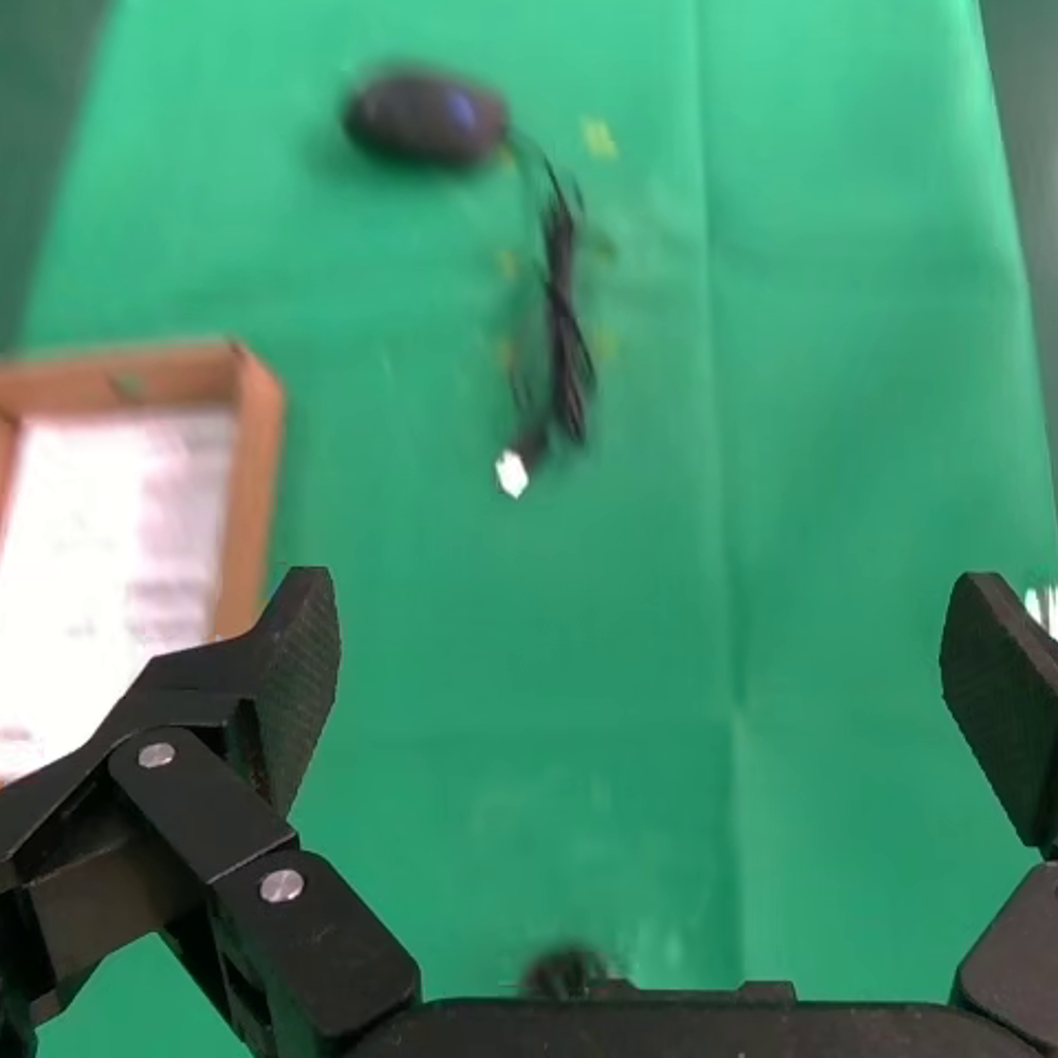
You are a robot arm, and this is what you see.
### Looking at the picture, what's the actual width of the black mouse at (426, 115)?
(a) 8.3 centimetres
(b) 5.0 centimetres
b

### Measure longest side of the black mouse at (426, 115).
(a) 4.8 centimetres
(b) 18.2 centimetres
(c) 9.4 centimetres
c

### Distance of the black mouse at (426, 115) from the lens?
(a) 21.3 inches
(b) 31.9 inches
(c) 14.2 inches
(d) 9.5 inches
a

